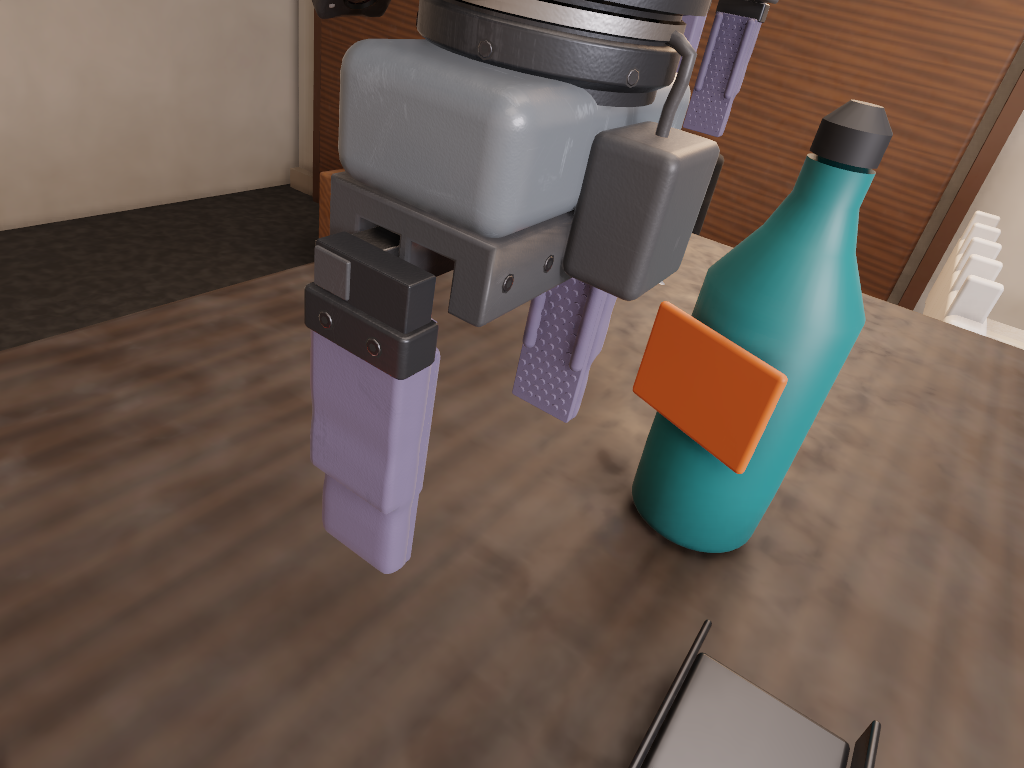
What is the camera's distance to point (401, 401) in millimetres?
150

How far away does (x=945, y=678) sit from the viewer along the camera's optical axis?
0.942 ft

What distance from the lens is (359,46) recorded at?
137 millimetres

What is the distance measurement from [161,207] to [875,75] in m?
2.57

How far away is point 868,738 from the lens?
224mm

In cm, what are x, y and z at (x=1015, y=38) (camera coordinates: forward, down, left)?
(152.1, -80.4, -117.2)

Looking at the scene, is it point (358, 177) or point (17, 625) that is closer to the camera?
point (358, 177)

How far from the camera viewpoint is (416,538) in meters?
0.30

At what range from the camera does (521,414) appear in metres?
0.40

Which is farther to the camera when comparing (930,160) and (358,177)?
(930,160)

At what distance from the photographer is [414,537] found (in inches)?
11.95

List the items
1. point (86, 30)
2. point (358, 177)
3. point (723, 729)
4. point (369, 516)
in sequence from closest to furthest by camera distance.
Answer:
point (358, 177) → point (369, 516) → point (723, 729) → point (86, 30)

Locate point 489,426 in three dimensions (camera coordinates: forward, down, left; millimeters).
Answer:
(387, 25, 13)

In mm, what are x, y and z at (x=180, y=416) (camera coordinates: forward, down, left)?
(347, 17, 176)

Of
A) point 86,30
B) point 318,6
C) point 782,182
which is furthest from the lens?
point 86,30

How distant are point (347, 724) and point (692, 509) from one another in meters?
0.18

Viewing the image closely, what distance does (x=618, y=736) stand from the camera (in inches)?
9.42

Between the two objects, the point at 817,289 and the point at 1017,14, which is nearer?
the point at 817,289

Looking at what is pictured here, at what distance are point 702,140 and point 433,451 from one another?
0.24 m

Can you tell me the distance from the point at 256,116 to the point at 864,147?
3.13 metres

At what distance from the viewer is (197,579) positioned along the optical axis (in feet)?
0.87

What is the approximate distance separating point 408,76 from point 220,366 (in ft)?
1.01

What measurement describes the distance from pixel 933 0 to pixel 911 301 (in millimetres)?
747
